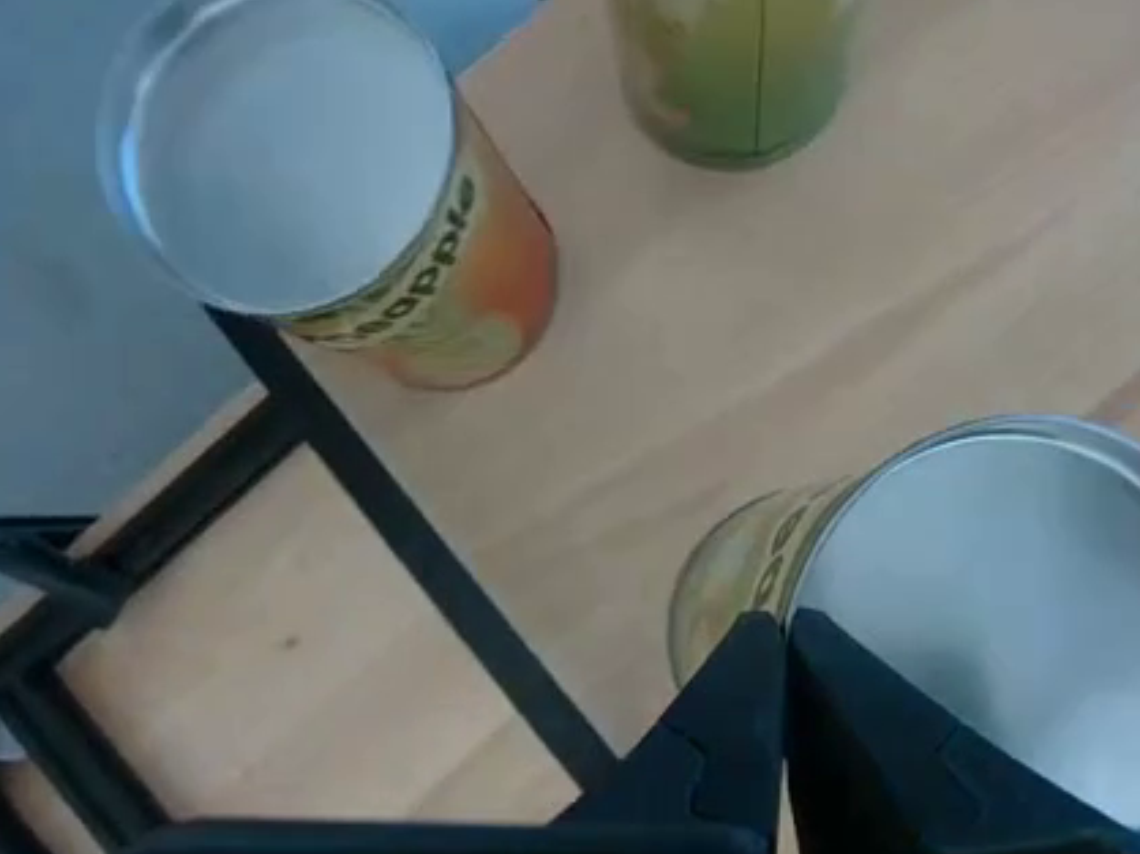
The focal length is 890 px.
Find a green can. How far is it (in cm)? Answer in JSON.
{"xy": [729, 58], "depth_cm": 20.3}
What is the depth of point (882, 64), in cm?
25.7
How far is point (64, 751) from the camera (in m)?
0.396
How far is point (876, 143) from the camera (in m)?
0.256
